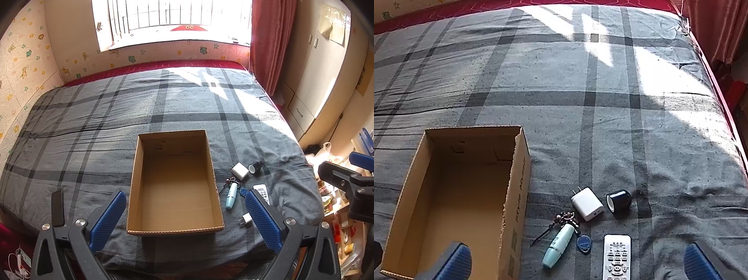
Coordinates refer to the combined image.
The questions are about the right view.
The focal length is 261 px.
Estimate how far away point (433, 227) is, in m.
0.471
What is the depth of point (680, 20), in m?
0.888
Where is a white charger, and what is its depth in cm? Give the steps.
Location: (586, 204)
Opposite edges: (577, 191), (596, 216)
Apparent span = sqrt((596 - 577)^2 + (216 - 191)^2) = 31 px
True span ≈ 5.9 cm
Depth = focal length * true span / apparent span = 261 * 5.9 / 31 = 49.7 cm
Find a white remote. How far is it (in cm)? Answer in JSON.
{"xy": [617, 271], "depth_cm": 42.1}
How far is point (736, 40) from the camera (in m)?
1.067
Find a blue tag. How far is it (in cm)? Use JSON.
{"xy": [583, 244], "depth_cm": 45.8}
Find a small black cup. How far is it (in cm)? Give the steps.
Location: (619, 201)
Opposite edges: (607, 206), (632, 197)
Apparent span = sqrt((632 - 607)^2 + (206 - 197)^2) = 27 px
True span ≈ 4.9 cm
Depth = focal length * true span / apparent span = 261 * 4.9 / 27 = 47.4 cm
